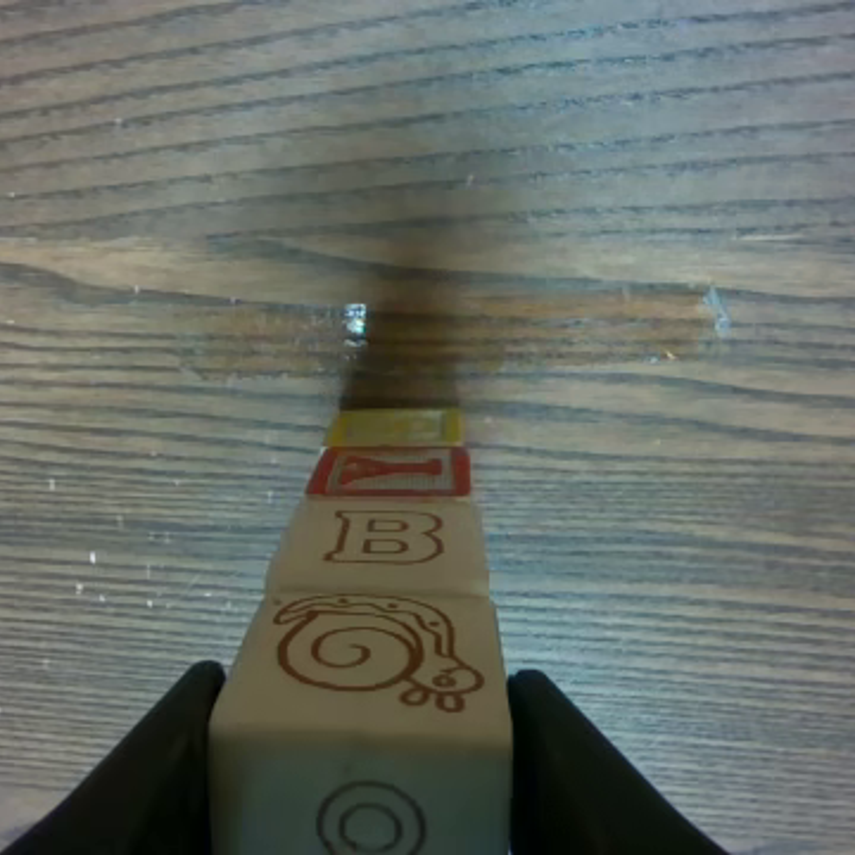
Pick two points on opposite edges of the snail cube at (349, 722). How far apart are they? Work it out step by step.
Actual span ≈ 2.9 cm
Edge pixels: (210, 722), (509, 722)
Span in pixels = 509 - 210 = 299 px
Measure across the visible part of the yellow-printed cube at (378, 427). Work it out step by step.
Actual span ≈ 3.0 cm
Edge pixels: (331, 427), (461, 427)
Span in pixels = 461 - 331 = 130 px
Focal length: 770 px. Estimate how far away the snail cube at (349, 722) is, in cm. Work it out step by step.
Depth = focal length * actual span / span in pixels = 770 * 2.9 / 299 = 7.5 cm
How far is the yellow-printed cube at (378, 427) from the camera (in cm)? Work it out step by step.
Depth = focal length * actual span / span in pixels = 770 * 3.0 / 130 = 17.8 cm
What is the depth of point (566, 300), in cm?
17.9
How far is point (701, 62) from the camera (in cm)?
16.3
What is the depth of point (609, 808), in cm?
6.1
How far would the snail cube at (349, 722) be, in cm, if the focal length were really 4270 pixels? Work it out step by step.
Depth = focal length * actual span / span in pixels = 4270 * 2.9 / 299 = 41.4 cm
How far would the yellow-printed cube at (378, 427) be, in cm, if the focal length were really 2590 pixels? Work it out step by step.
Depth = focal length * actual span / span in pixels = 2590 * 3.0 / 130 = 59.8 cm
